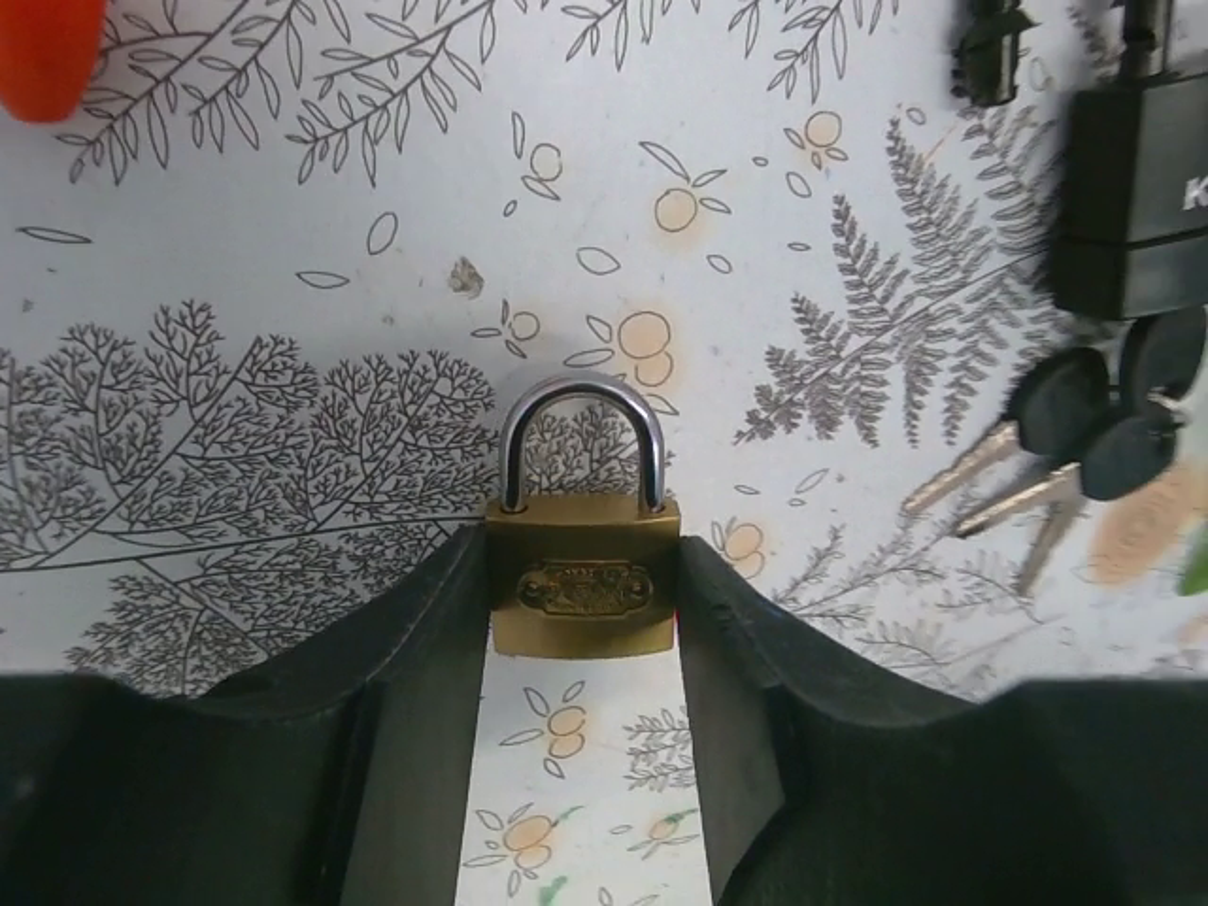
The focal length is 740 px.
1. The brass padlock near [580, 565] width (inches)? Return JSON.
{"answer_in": 1.4}
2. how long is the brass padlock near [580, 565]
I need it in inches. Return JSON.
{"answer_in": 2.2}
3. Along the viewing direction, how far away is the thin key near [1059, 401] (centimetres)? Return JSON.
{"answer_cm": 18.7}
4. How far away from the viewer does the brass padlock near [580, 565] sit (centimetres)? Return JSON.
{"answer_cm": 14.1}
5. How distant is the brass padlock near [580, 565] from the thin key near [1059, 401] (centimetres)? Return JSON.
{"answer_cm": 13.5}
